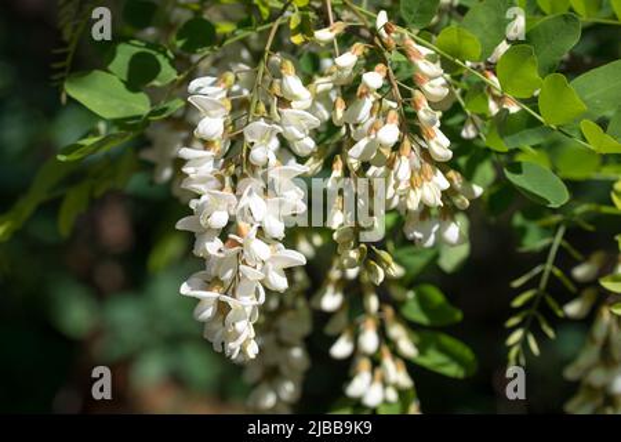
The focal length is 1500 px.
width (the yellow-green leaf located at (519, 71)): 1.7 cm
the green leaflet located at (106, 95) est. width: 1.9 cm
the green leaflet located at (106, 95) longest visible dimension: 4.1 cm
width of the hanging flower raceme located at (243, 205): 4.7 cm
physical length of the white petal located at (209, 105): 1.7 cm
